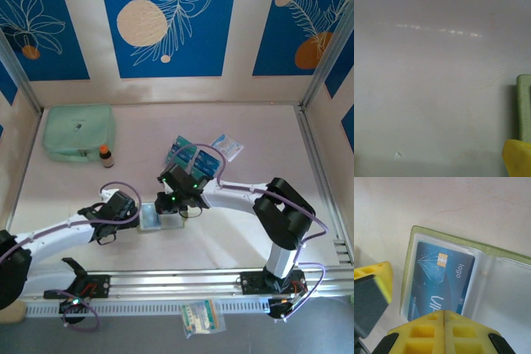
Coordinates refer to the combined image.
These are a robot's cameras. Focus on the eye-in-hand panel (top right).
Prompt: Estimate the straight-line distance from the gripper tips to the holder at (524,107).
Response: 2.9 in

